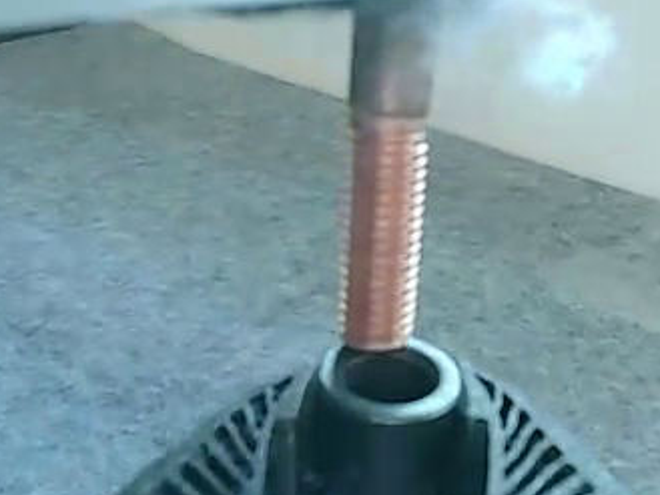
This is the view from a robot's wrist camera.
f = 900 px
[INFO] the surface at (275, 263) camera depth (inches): 17
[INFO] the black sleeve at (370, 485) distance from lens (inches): 4
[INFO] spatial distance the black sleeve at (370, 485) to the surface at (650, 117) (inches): 17
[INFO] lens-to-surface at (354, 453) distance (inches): 4
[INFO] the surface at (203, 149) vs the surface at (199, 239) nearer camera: surface at (199, 239)
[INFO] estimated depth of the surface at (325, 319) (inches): 16
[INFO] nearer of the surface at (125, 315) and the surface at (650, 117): surface at (125, 315)
